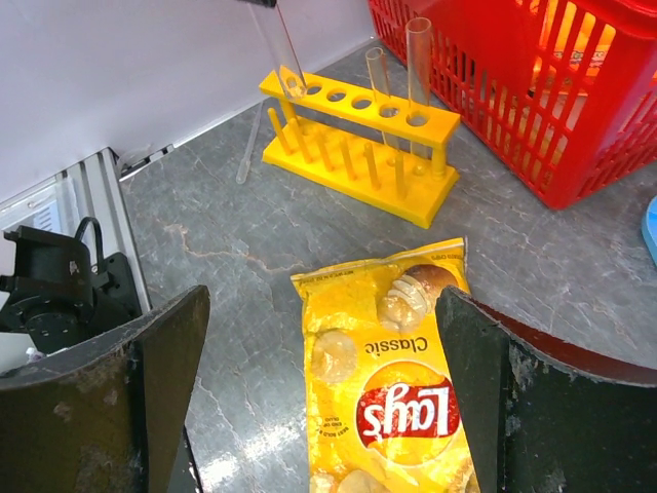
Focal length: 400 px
[request] Would the left-right distance between the tube at (268,17) and the blue lid at (649,228) start shrinking if the tube at (268,17) rolled toward the right of the picture? Format: JSON
[reply] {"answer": "yes"}
[request] Printing this photo line by line beginning at the top, would the tube at (268,17) start printing later than the blue lid at (649,228)? Format: JSON
[reply] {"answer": "no"}
[request] With columns numbered from the left edge, is the column shift that would bring the blue lid at (649,228) to the centre positive or negative? Format: JSON
[reply] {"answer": "negative"}
[request] Splitting the photo down the middle, which half would be safe to throw away if the part of the red basket at (571,130) is needed, left or right? Format: JSON
[reply] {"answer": "left"}
[request] If a pan meant to centre the red basket at (571,130) went the right way but far too far, which edge of the view would the red basket at (571,130) drift toward, right or left? Format: JSON
[reply] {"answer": "left"}
[request] With y measured upward from the image's bottom edge, is the y of the blue lid at (649,228) greater than the y of the tube at (268,17)? Format: JSON
[reply] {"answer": "no"}
